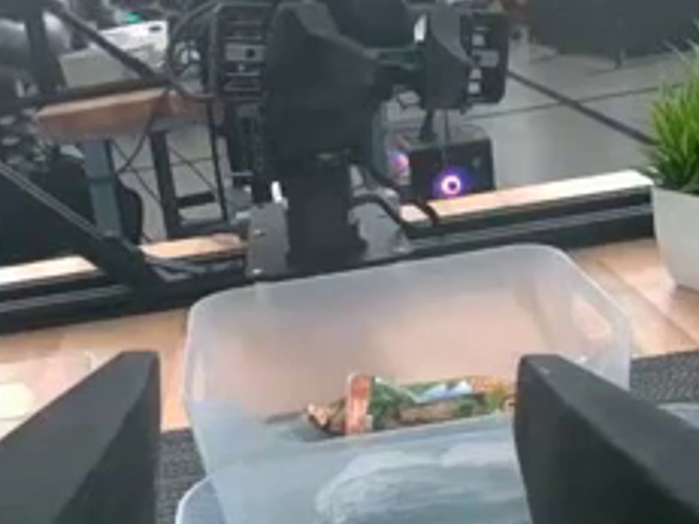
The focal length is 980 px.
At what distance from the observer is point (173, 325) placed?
0.736m

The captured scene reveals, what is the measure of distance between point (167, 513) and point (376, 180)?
332mm

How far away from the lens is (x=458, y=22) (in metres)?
0.582

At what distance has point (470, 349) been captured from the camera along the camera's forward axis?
0.572 m

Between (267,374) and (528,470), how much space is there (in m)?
0.447

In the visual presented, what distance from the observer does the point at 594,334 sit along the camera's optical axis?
0.502 m

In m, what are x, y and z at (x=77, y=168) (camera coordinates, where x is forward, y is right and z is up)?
(1.961, -0.556, 0.191)

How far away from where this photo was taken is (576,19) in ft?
14.028

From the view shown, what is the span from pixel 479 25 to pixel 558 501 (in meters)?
0.536

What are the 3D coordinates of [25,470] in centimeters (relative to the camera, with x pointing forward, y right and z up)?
(7.4, -2.5, -1.6)

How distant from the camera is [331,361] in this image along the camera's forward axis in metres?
0.560

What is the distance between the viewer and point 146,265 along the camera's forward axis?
76.1cm

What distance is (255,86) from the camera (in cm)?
57.4

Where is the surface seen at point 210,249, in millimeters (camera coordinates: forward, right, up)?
(868, -125, 11)

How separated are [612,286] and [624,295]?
0.072 feet

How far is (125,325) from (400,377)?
0.882 ft

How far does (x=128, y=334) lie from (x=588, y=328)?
360mm

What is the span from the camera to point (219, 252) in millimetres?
808
